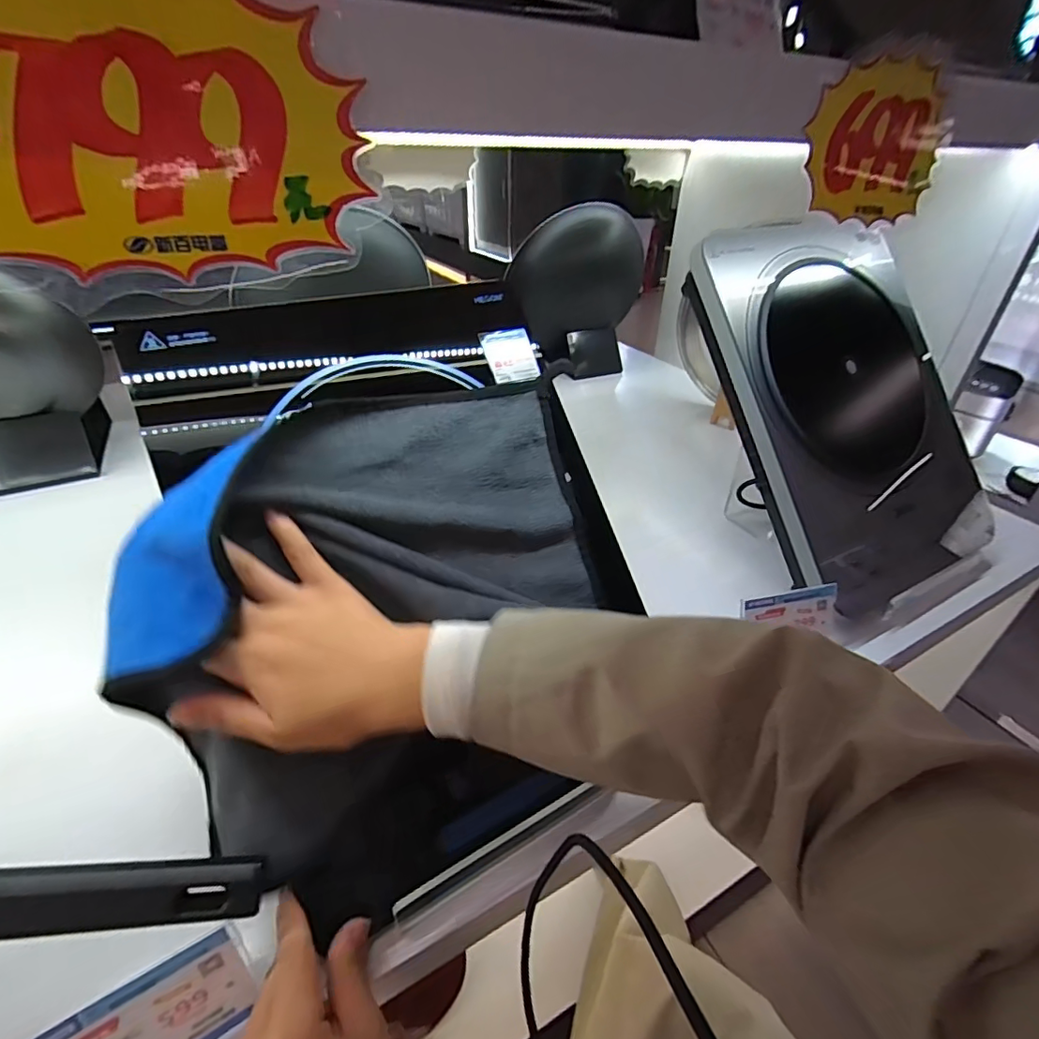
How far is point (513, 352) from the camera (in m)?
0.445
